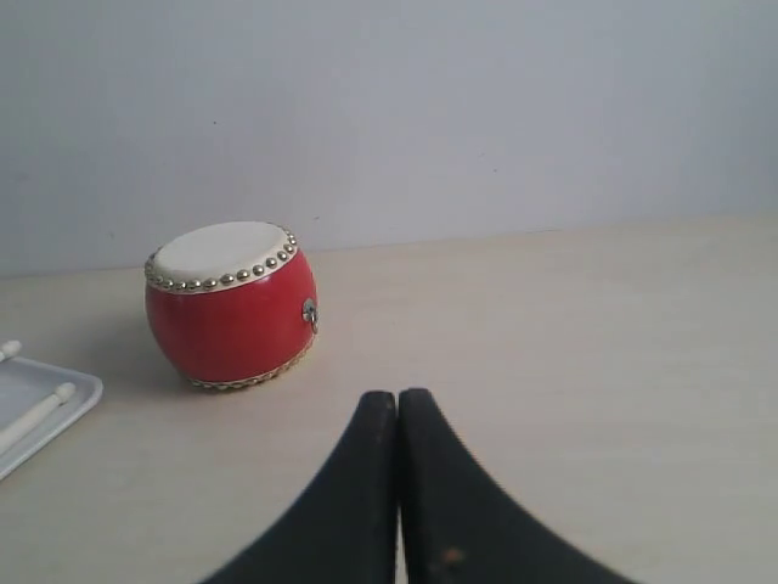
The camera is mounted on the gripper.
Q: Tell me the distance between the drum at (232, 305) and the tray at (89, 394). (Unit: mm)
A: About 159 mm.
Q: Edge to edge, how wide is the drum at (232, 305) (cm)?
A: About 13.4 cm.
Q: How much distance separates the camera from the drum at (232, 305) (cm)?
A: About 45.2 cm.
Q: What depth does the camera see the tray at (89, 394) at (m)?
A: About 0.502 m.
